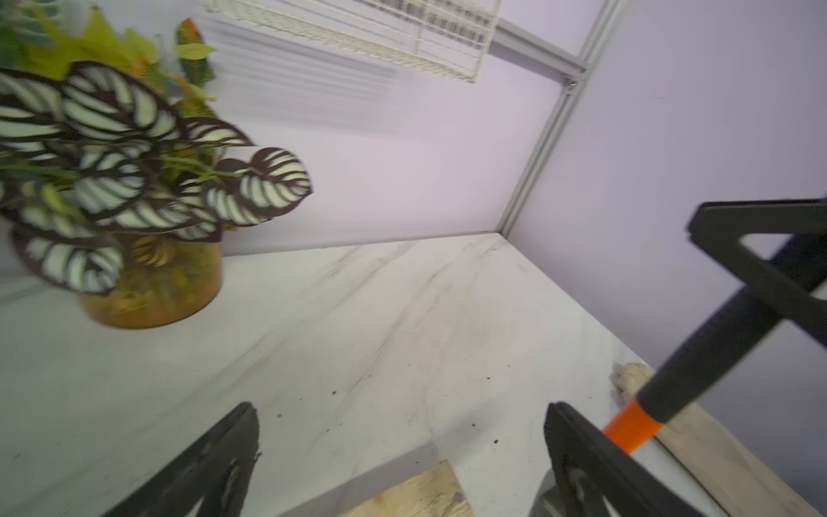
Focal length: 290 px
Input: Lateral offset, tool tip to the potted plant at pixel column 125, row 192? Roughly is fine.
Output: 17 centimeters left
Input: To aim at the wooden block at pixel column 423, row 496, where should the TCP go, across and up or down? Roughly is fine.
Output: 1 centimeter right; 20 centimeters down
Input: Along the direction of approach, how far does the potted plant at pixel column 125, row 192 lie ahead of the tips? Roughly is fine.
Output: about 11 centimeters
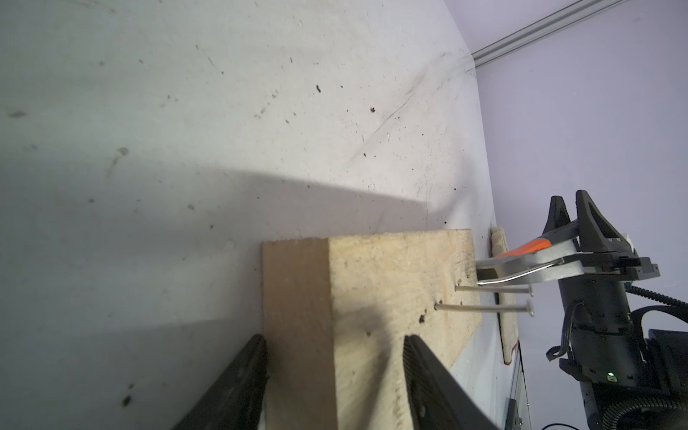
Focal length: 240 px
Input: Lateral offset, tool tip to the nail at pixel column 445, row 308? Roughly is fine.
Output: 6 centimeters right
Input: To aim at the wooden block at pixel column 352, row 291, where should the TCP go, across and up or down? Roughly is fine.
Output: 0 centimeters right; 3 centimeters up
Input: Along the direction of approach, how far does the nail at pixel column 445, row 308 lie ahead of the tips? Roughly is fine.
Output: about 4 centimeters
